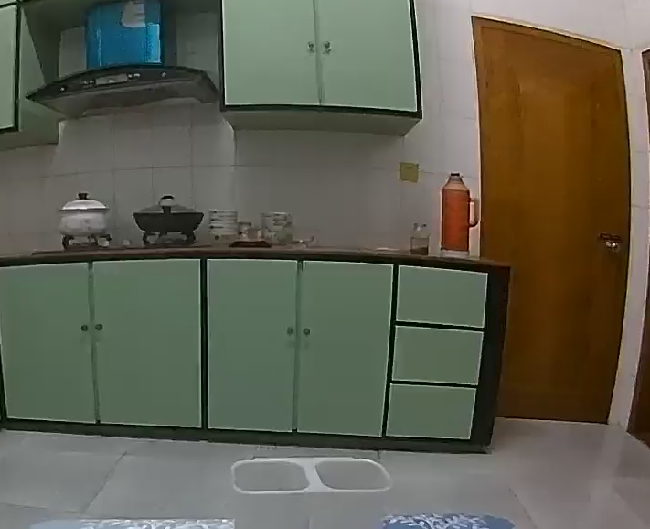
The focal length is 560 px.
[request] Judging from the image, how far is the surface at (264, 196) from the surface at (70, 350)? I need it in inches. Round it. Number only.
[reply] 45
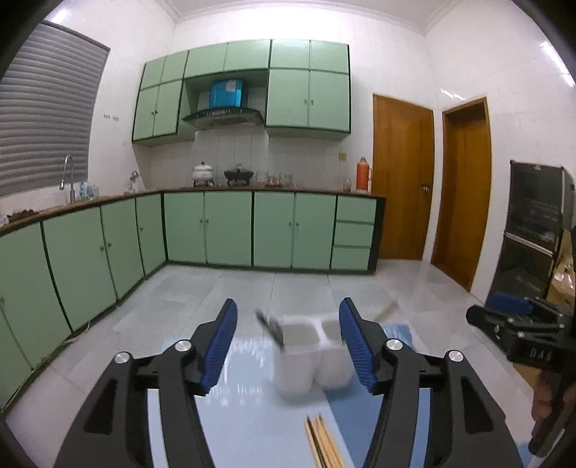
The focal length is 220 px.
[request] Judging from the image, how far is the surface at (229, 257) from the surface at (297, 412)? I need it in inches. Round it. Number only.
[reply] 73
